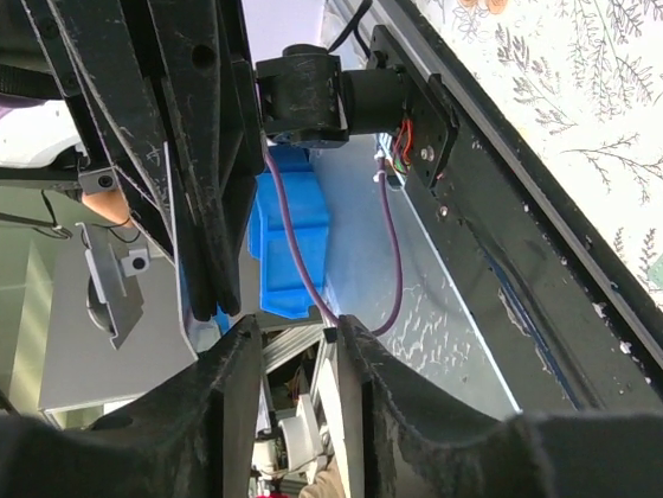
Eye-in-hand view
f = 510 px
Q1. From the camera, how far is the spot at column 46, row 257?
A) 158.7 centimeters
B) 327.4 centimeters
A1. B

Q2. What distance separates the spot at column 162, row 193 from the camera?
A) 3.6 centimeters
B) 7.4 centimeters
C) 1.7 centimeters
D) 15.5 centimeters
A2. D

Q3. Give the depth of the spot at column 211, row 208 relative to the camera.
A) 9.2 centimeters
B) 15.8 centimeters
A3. B

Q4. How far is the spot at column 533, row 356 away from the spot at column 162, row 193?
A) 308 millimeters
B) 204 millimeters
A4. A

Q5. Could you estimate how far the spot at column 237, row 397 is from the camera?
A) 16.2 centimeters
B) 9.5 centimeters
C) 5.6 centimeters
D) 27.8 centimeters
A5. B

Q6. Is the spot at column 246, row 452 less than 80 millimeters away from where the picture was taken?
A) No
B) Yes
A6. A

